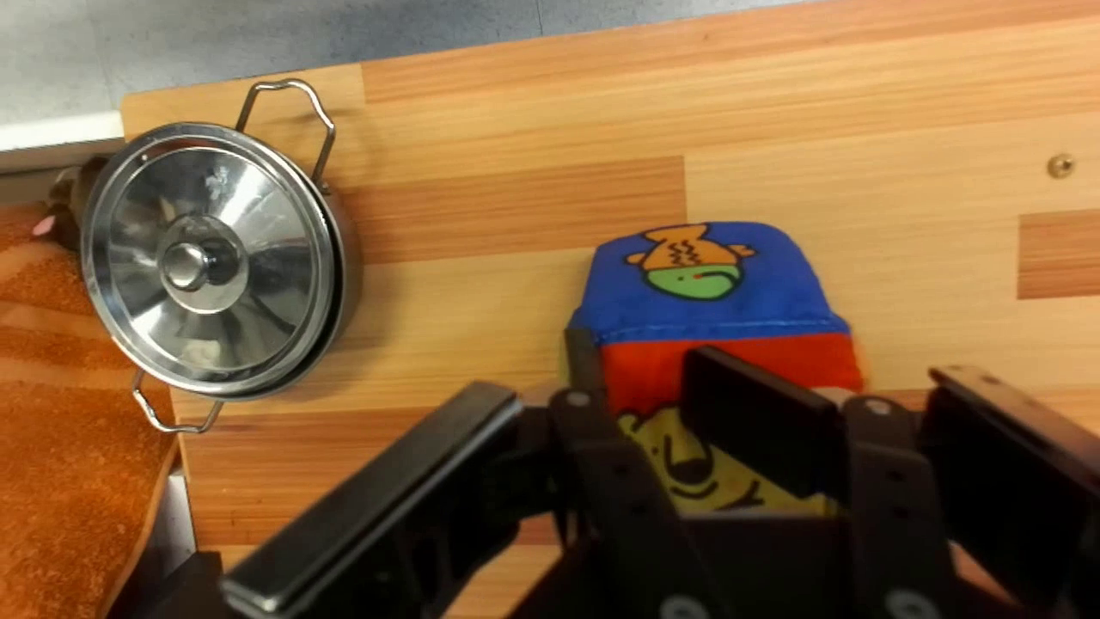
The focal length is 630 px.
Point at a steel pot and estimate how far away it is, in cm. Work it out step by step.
Position in the image: (219, 242)
Edges: (173, 124), (289, 384)
Span in the image = √((289 − 173)² + (384 − 124)²) = 285 px
Real span ≈ 10.3 cm
Depth = focal length × real span / span in the image = 630 × 10.3 / 285 = 22.8 cm
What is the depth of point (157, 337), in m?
0.24
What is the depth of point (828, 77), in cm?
22.0
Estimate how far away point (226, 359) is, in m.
0.24
